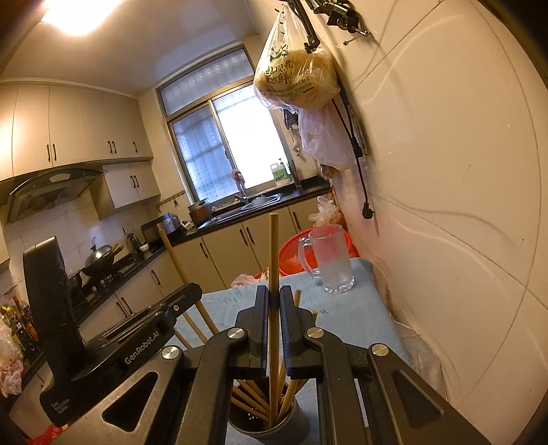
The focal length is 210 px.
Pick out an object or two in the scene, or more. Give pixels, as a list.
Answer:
- clear glass mug (331, 260)

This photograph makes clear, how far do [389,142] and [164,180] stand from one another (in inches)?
89.56

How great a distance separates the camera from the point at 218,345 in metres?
0.070

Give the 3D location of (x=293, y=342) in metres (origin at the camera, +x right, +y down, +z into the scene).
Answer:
(0.009, 0.041, 0.075)

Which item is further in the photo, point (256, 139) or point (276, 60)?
point (256, 139)

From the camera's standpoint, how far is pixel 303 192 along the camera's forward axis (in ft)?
5.022

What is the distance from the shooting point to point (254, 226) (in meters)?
1.568

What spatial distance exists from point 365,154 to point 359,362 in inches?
22.31

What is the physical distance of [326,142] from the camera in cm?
61.2

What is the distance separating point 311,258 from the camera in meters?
1.000

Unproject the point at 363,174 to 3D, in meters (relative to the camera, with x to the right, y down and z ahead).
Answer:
(0.295, -0.195, 0.592)

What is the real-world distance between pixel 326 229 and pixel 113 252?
1482mm

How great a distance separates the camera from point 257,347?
74 millimetres

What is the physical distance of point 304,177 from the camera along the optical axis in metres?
1.918

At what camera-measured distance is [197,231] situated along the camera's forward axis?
1.656 meters

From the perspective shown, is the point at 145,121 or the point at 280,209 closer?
the point at 280,209

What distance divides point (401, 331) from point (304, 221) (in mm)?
1110

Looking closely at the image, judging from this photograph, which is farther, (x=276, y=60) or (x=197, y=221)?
(x=197, y=221)
